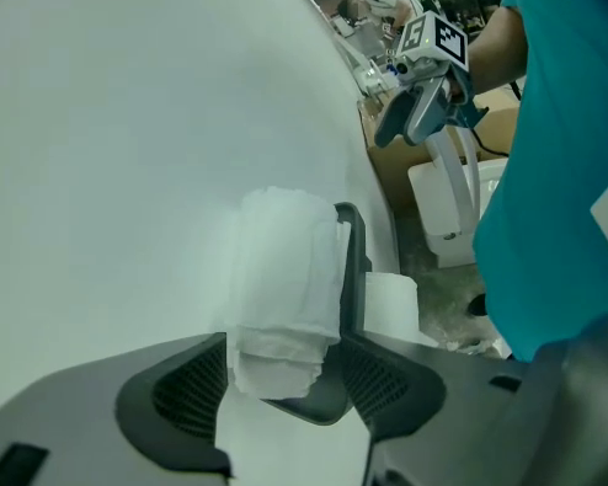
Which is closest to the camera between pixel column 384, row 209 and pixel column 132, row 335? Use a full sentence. For pixel column 384, row 209 versus pixel column 132, row 335, closer to the camera is pixel column 132, row 335.
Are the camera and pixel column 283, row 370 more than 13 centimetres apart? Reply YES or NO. NO
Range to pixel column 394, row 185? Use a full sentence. By my estimate, pixel column 394, row 185 is 98.5 centimetres from the camera.
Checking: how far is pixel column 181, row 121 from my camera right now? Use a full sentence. The image puts pixel column 181, row 121 at a depth of 12.1 centimetres.
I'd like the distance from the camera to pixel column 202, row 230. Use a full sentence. Measured from the camera, pixel column 202, row 230 is 12.9 centimetres away.
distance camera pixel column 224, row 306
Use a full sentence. The camera is separated from pixel column 224, row 306 by 13.4 centimetres.
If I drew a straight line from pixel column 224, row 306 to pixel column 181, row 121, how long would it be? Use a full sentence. The 3D distance between pixel column 224, row 306 and pixel column 181, row 121 comes to 16.0 centimetres.
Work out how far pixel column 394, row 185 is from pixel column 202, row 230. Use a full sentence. The direct distance between pixel column 394, row 185 and pixel column 202, row 230 works out to 108.6 centimetres.
